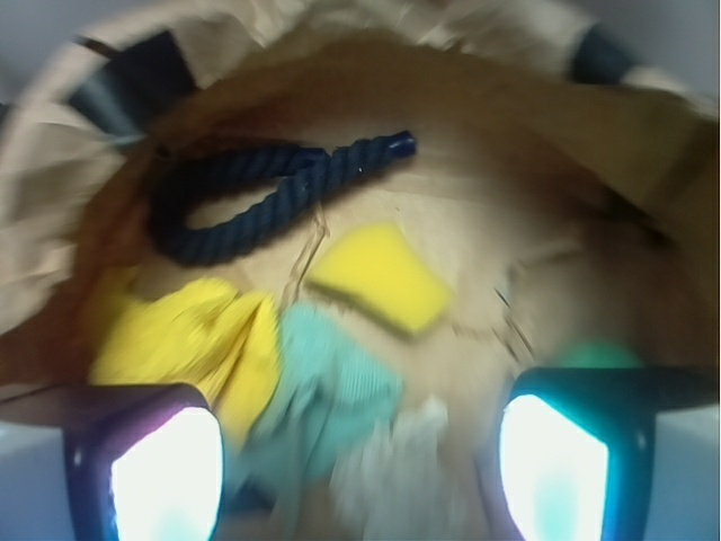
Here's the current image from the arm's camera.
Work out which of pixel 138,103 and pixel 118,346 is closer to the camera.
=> Pixel 138,103.
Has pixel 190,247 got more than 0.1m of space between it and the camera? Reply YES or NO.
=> YES.
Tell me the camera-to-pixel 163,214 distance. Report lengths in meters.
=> 0.184m.
